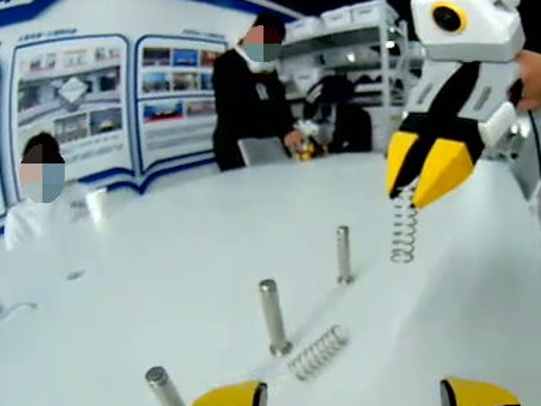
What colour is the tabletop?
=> White
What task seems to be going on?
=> Robot grippers seem to be picking up springs and placing them on upright metal pins.
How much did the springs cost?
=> The photo can't show that.
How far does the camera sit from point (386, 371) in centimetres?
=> Approximately 16.3 cm.
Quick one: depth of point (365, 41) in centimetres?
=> Approximately 249.3 cm.
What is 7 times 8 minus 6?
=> 50
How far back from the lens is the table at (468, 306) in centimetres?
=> Approximately 20.7 cm.
